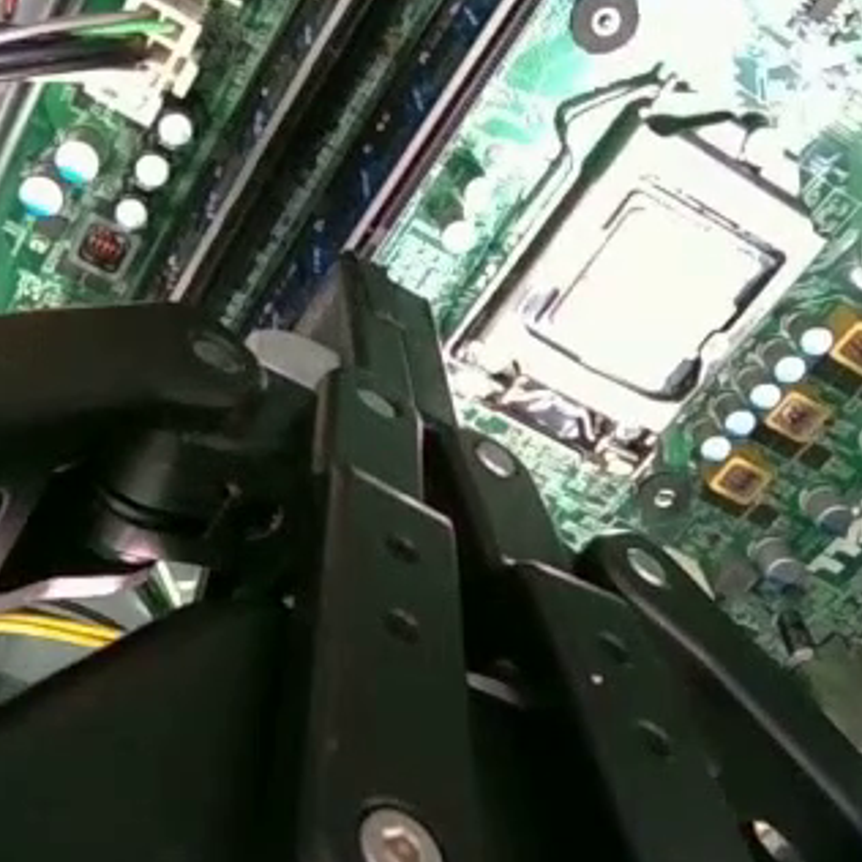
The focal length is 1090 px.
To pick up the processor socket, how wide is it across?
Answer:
0.064 m.
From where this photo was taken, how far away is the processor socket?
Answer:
0.203 m.
